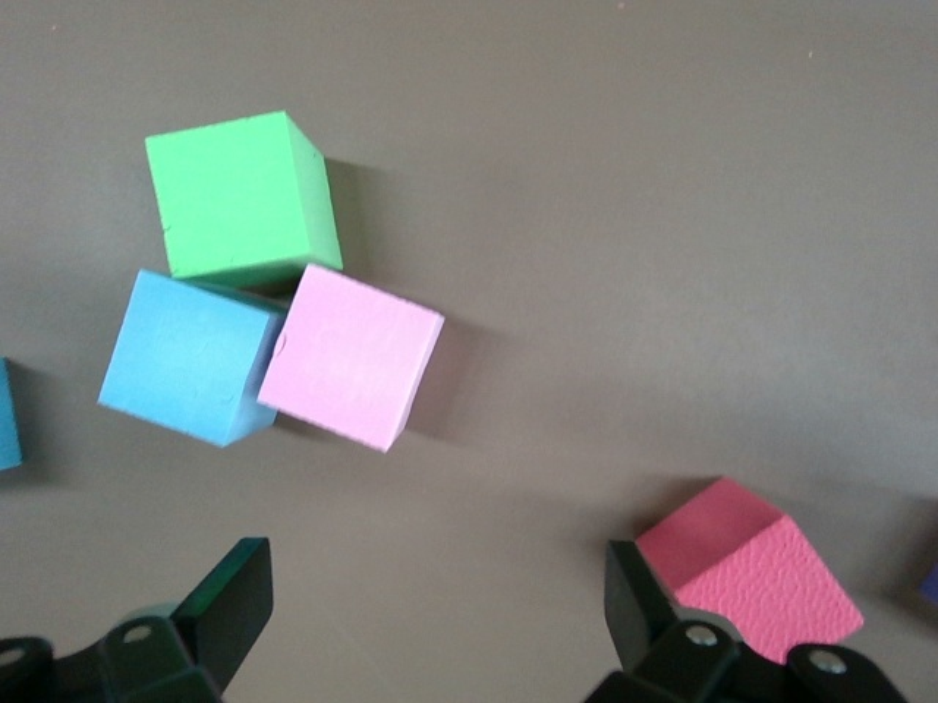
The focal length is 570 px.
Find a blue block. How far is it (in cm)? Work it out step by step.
Location: (194, 350)
Opposite edges: (120, 334), (261, 379)
Size in the image = sqrt((261 - 120)^2 + (379 - 334)^2) = 148 px
Actual size ≈ 6.1 cm
Depth = focal length * actual size / size in the image = 570 * 6.1 / 148 = 23.5 cm
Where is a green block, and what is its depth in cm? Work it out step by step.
Location: (242, 183)
Opposite edges: (162, 217), (328, 186)
Size in the image = sqrt((328 - 162)^2 + (217 - 186)^2) = 169 px
Actual size ≈ 7.6 cm
Depth = focal length * actual size / size in the image = 570 * 7.6 / 169 = 25.6 cm
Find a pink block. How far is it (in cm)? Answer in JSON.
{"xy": [730, 555], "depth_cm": 24.0}
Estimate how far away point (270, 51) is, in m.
0.291
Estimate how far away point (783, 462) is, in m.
0.300
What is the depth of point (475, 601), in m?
0.307
